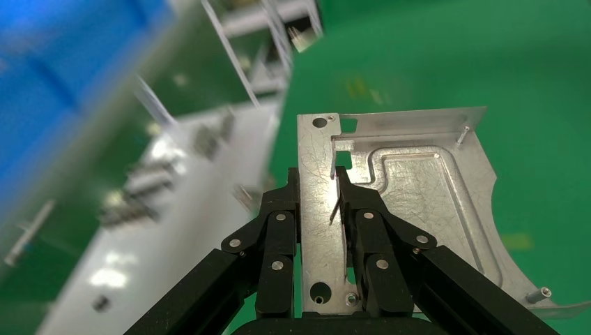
Prompt: How far is the spot at (569, 53) from me, looking through this camera?
[a] 0.278 m
[b] 0.811 m
[c] 0.475 m
[d] 0.163 m
Response: c

Prompt: Please report the distance between the lens and the spot at (560, 141).
[a] 0.254 m
[b] 0.169 m
[c] 0.382 m
[d] 0.112 m
Response: c

Prompt: Are the camera and the spot at (316, 95) separated by more than 0.4 m?
[a] No
[b] Yes
Response: b

Prompt: Let me know the depth of the spot at (478, 49).
[a] 0.545 m
[b] 0.315 m
Response: a

Prompt: What is the depth value of the spot at (424, 91)?
[a] 0.513 m
[b] 0.244 m
Response: a

Prompt: what depth is the spot at (531, 88) at
[a] 0.239 m
[b] 0.451 m
Response: b

Prompt: please estimate depth for the spot at (538, 45)
[a] 0.991 m
[b] 0.507 m
[c] 1.938 m
[d] 3.788 m
Response: b

